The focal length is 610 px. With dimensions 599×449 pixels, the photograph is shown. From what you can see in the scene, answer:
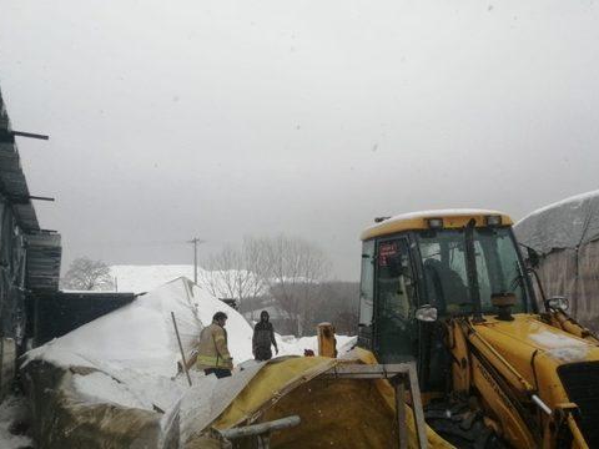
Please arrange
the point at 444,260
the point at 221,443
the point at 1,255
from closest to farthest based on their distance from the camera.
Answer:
the point at 221,443
the point at 444,260
the point at 1,255

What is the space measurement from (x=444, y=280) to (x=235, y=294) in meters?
49.9

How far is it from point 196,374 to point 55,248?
493 cm

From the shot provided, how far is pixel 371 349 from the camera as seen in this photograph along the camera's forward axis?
6316 mm

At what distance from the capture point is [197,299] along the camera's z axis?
1746 centimetres

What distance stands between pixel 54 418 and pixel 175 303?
29.7ft

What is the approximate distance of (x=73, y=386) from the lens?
7656 millimetres

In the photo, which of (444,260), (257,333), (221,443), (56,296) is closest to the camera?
(221,443)

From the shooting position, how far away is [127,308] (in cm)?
1493

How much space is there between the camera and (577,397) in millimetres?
4343

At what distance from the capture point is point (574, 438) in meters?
4.01

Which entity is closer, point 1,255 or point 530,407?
point 530,407

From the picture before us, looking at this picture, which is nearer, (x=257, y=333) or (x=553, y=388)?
(x=553, y=388)

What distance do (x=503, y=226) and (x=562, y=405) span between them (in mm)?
2050

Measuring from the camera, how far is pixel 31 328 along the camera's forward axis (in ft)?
49.0

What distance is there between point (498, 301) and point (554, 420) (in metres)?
1.27

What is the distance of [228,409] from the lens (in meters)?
4.09

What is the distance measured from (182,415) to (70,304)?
11987 millimetres

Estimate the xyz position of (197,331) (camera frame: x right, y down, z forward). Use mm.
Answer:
(-2572, 2695, 15254)

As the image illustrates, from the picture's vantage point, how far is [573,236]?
1166 centimetres

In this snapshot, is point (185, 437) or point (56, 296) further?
point (56, 296)

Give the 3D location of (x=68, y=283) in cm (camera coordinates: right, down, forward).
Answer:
(-2124, 544, 5487)

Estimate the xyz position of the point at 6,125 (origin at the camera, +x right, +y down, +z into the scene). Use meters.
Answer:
(-3.95, -1.34, 8.04)
